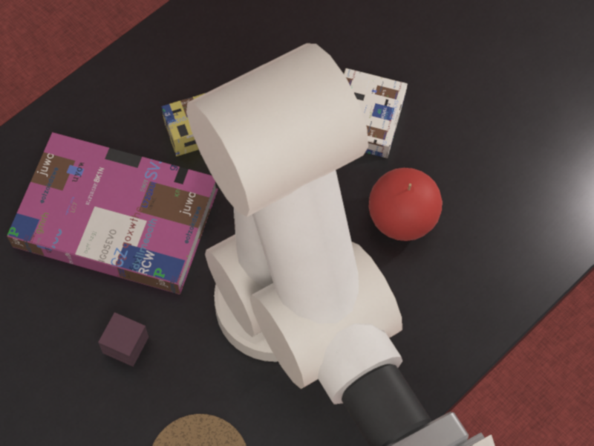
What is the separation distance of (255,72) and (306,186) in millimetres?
90

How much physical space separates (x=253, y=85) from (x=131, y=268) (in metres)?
0.402

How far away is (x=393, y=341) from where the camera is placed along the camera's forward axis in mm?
1151

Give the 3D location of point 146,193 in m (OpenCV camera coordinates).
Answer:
(-0.157, -0.031, 1.183)

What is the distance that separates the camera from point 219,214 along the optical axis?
1.206 m

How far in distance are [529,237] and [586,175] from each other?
0.331ft

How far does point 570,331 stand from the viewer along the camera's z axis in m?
2.154

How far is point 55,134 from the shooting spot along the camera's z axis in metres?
1.210

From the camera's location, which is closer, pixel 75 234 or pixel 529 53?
pixel 75 234

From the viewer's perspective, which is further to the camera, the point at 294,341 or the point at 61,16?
the point at 61,16

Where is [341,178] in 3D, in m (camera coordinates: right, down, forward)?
(0.049, -0.048, 1.227)

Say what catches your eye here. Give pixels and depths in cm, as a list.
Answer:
- book [114, 212]: 117.3 cm

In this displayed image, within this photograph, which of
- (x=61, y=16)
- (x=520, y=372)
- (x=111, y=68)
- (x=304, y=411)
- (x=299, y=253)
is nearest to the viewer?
(x=299, y=253)

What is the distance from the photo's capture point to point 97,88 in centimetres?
126.9

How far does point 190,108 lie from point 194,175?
0.378m

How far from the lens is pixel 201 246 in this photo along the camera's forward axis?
1.190 m

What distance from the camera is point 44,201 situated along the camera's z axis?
117.7 cm

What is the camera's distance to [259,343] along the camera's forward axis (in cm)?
111.0
